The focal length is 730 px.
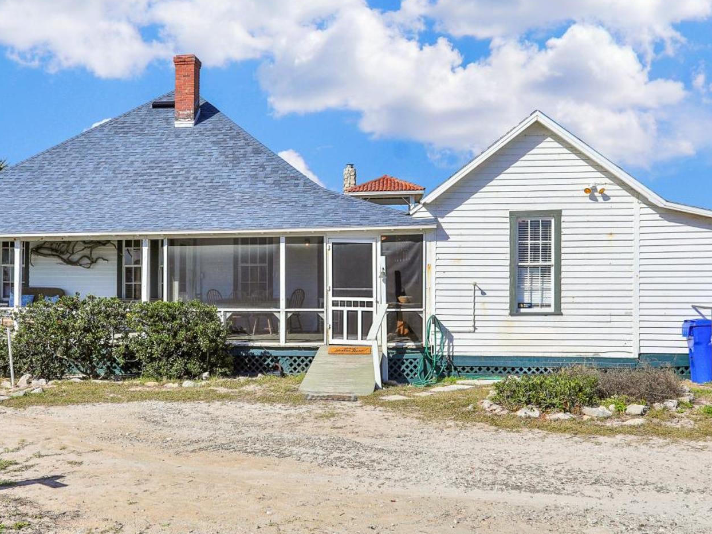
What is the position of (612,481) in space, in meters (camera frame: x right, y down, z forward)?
(2.54, 2.14, 7.51)

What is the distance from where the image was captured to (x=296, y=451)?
8631 millimetres

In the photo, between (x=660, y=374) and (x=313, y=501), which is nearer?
(x=313, y=501)

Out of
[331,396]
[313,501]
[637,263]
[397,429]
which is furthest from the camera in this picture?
[637,263]

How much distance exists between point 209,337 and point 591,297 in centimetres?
793

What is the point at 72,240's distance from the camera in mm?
17534

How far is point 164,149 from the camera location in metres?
20.7

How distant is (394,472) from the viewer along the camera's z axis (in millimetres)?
7676

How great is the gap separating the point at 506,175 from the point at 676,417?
6498mm

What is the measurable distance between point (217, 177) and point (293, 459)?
40.6 feet

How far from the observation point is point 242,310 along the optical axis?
15.7m

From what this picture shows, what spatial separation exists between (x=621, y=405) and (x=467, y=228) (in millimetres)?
5735

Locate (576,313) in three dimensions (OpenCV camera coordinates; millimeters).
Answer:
(4532, 968, 15530)

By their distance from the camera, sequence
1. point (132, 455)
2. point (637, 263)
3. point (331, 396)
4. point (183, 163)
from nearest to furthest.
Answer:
point (132, 455) < point (331, 396) < point (637, 263) < point (183, 163)

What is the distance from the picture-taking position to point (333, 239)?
16.3 metres

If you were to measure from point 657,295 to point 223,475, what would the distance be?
11.1 metres

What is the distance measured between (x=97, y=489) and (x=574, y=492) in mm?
4502

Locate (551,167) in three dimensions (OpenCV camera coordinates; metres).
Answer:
(4.02, -2.07, 15.55)

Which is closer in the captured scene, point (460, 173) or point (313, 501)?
point (313, 501)

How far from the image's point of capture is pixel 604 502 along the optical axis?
674 centimetres

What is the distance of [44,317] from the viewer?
15.0 metres

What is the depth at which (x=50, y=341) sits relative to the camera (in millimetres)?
14926

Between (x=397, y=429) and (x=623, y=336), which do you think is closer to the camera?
(x=397, y=429)
